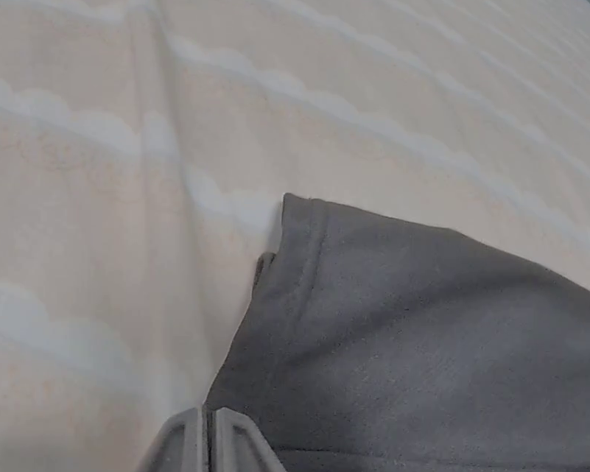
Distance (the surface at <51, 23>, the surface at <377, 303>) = 0.197 m
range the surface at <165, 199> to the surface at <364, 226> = 0.073 m
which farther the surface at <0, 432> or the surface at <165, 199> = the surface at <165, 199>
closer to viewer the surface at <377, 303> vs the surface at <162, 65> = the surface at <377, 303>
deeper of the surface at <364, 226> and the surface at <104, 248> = the surface at <364, 226>
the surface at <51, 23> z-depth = 0.149 m
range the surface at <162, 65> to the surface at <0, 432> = 0.157 m
